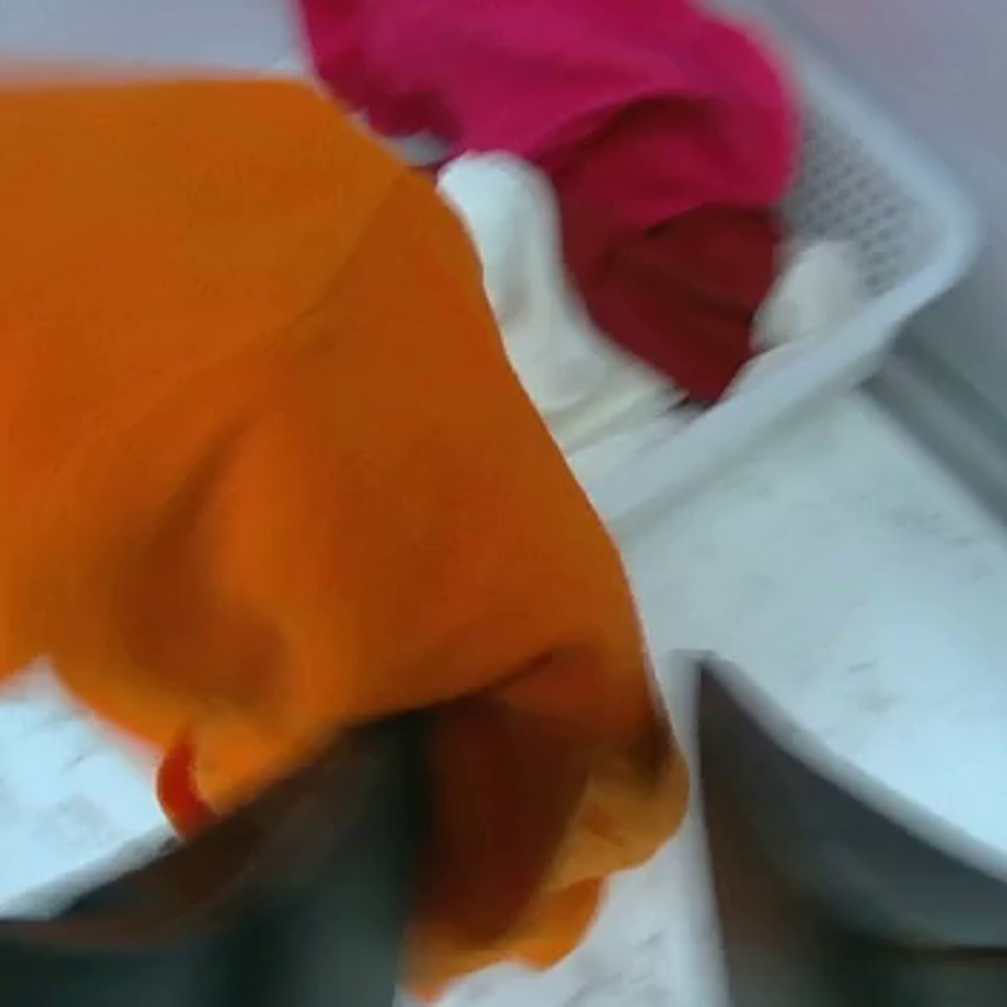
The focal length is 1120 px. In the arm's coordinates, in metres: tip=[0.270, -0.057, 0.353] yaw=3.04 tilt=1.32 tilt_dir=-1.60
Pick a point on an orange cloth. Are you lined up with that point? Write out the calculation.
Orange cloth: at (204, 384)
Spot straight below the gripper: (555, 685)
Error right in the image ≈ -0.017 m
Error up in the image ≈ 0.013 m
Image right, in the arm's axes = (cos(yaw), sin(yaw)) = (cos(3.04), sin(3.04)) = (-0.995, 0.101)
Image up, in the arm's axes = (-sin(yaw), cos(yaw)) = (-0.101, -0.995)
Move = error right × image right + error up × image up = -0.017 × (-0.995, 0.101) + 0.013 × (-0.101, -0.995) = (0.016, -0.015) m
Target = tip + move = (0.270, -0.057) + (0.016, -0.015) = (0.286, -0.072) m
Distance to move = √(0.016² + (-0.015)²) = 0.022 m
Lined up (within 0.02 m)? 0.022 ≥ 0.02, so no
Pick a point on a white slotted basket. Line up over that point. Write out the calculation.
White slotted basket: at (891, 201)
Spot straight below the gripper: (555, 685)
Error right in the image ≈ 0.079 m
Error up in the image ≈ 0.292 m
Image right, in the arm's axes = (cos(yaw), sin(yaw)) = (cos(3.04), sin(3.04)) = (-0.995, 0.101)
Image up, in the arm's axes = (-sin(yaw), cos(yaw)) = (-0.101, -0.995)
Move = error right × image right + error up × image up = 0.079 × (-0.995, 0.101) + 0.292 × (-0.101, -0.995) = (-0.108, -0.283) m
Target = tip + move = (0.270, -0.057) + (-0.108, -0.283) = (0.162, -0.340) m
Distance to move = √((-0.108)² + (-0.283)²) = 0.303 m
Lined up before the move (within 0.02 m)? 0.303 ≥ 0.02, so no
